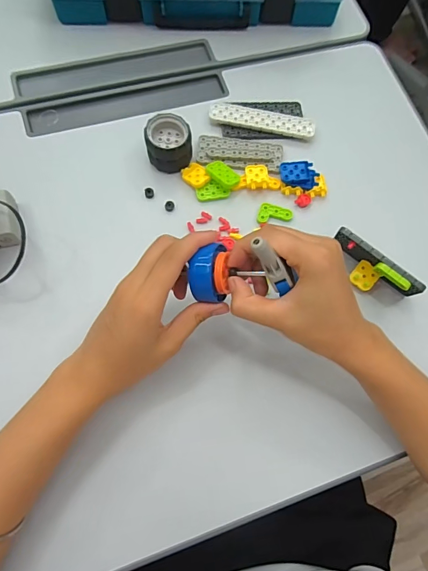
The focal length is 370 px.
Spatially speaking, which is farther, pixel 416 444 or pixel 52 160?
pixel 52 160

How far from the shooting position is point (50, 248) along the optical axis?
15.76 inches

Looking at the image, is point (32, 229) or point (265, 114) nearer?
point (32, 229)

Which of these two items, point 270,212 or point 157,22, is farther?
point 157,22

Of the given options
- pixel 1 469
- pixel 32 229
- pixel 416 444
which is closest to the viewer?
pixel 1 469

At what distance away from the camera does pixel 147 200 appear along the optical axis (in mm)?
427

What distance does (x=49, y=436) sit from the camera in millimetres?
278

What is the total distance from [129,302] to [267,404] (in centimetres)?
18.4

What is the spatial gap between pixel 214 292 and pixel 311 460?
0.672 feet

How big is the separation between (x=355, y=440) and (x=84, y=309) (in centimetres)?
30.0

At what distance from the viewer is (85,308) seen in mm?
382

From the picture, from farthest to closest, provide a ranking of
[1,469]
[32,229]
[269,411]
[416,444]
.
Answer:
[32,229]
[269,411]
[416,444]
[1,469]

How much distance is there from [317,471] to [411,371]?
14.2 cm

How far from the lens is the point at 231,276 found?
0.998ft

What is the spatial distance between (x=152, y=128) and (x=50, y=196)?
0.431 ft

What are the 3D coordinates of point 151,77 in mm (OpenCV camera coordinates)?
(-78, -261, 502)

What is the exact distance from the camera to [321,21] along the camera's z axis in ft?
1.72

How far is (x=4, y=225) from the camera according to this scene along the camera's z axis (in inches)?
15.07

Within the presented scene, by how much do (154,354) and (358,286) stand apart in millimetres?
229

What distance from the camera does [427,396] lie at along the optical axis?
29.0 centimetres

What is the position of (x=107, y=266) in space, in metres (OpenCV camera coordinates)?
(-0.110, -0.018, 0.398)

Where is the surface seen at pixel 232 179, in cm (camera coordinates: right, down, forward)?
(2.2, -11.5, 42.3)

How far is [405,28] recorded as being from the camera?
144.2cm
